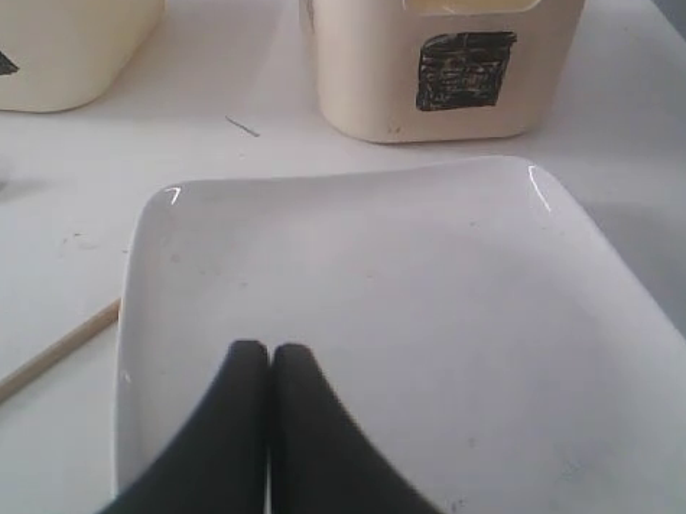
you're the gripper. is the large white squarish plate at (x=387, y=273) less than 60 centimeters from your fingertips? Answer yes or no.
yes
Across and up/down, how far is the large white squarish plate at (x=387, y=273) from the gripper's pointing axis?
6.4 centimeters to the right / 9.3 centimeters down
